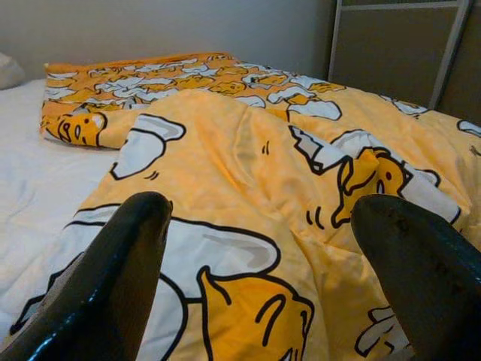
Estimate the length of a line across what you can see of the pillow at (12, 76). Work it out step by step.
Physical size ≈ 9.5 cm
Edge pixels: (12, 58), (12, 86)
Apparent size = 86 − 58 = 28 px
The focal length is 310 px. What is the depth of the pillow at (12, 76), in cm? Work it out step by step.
Distance = focal length × physical size / apparent size = 310 × 9.5 / 28 = 105.2 cm
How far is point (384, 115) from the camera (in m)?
0.616
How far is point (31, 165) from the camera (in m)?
0.531
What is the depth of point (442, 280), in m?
0.065
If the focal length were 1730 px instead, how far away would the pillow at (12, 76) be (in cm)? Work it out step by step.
Distance = focal length × physical size / apparent size = 1730 × 9.5 / 28 = 587.0 cm
